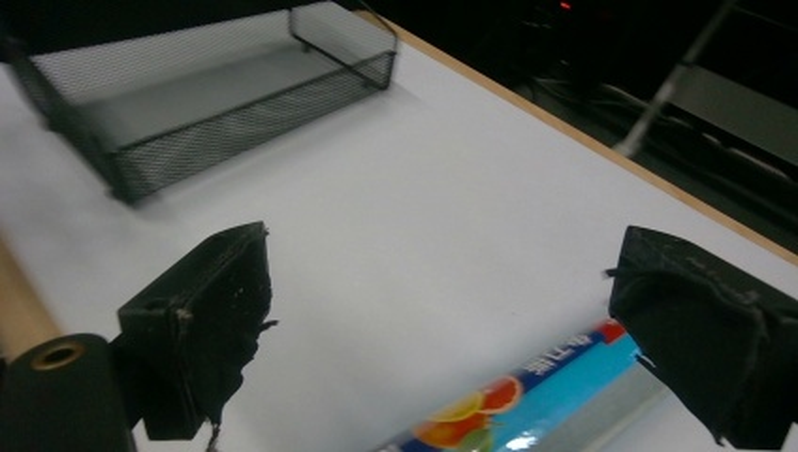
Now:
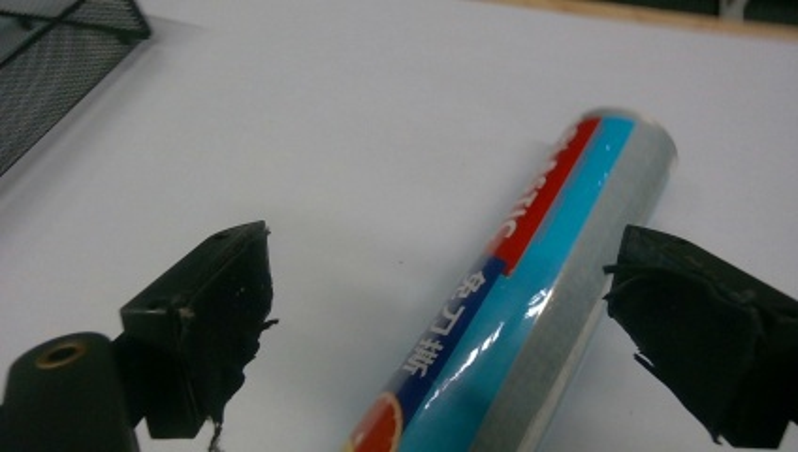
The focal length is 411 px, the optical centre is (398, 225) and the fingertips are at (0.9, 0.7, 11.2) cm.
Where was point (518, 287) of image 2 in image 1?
[612, 353]
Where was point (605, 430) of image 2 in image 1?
out of view
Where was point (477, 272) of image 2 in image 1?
[583, 334]
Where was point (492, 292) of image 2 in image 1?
[593, 349]
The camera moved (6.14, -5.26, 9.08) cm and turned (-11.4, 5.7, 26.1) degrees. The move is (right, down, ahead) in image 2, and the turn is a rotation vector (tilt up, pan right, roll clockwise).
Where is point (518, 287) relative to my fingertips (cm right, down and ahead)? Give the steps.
In image 1: (612, 353)
Lens distortion: small
Corrected for the turn = (612, 353) rotated by (11.4, -5.7, -26.1) degrees = (574, 176)
Parallax in y = 176 − 287 = -111 px
Pixels from centre = 176 − 225 = -49 px
Depth = (focal length × move down − pixels from centre × move ahead) / parallax = (411 × (-5.26) − (-49) × 9.08) / (-111) = (-2161.86 − (-444.92)) / (-111) = -1716.94 / (-111) = 15.5 cm
Right of the camera = (x − centre x) × depth / focal length = (518 − 398) × 15.5 / 411 = 4.5 cm
Down from the camera = (y − centre y) × depth / focal length = (287 − 225) × 15.5 / 411 = 2.3 cm
From the fingertips = (right, down, depth) − fingertips = (4.5, 2.3, 15.5) − (0.9, 0.7, 11.2) = (3.6, 1.6, 4.3) cm
Between the fingers? no
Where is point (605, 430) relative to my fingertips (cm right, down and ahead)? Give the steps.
In image 1: out of view, so can't triangulate
Depth ≈ 18.1 cm
Right of the camera = (x − centre x) × depth / focal length = (605 − 398) × 18.1 / 411 = 9.1 cm
Down from the camera = (y − centre y) × depth / focal length = (430 − 225) × 18.1 / 411 = 9.0 cm
From the fingertips = (right, down, depth) − fingertips = (9.1, 9.0, 18.1) − (0.9, 0.7, 11.2) = (8.2, 8.3, 6.9) cm
Between the fingers? no
